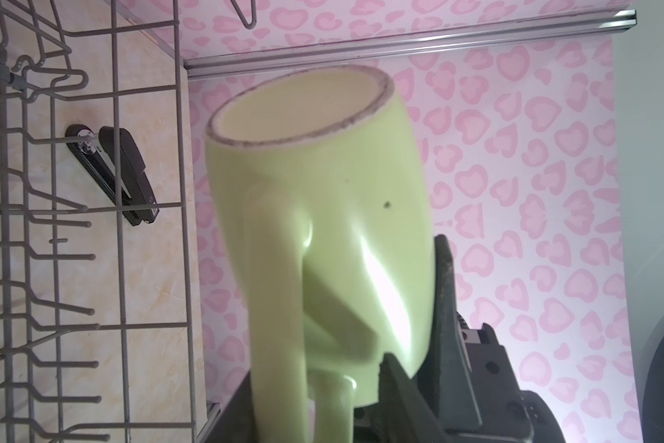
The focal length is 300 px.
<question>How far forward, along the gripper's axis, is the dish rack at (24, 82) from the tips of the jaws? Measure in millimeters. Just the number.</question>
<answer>230</answer>
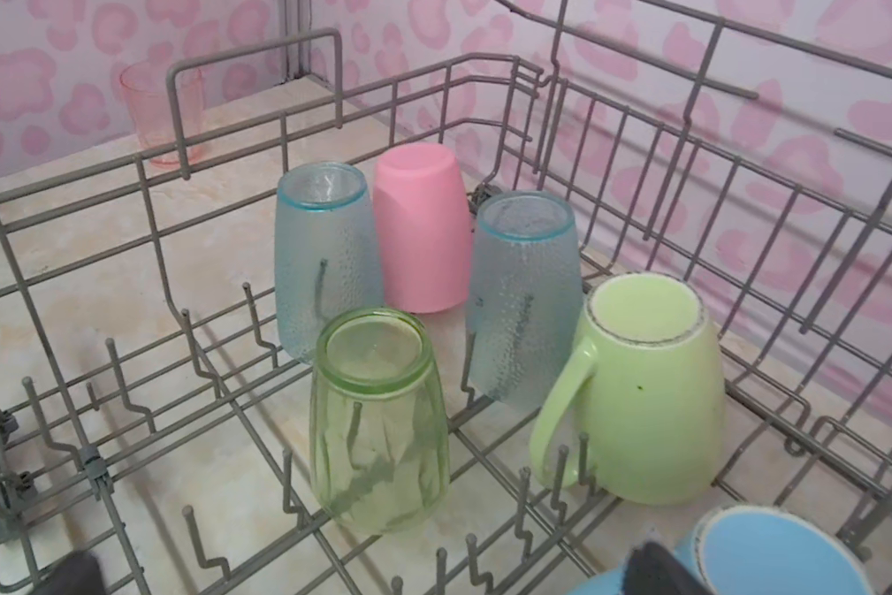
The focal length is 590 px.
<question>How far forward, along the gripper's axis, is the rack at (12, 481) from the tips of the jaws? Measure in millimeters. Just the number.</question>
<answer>193</answer>
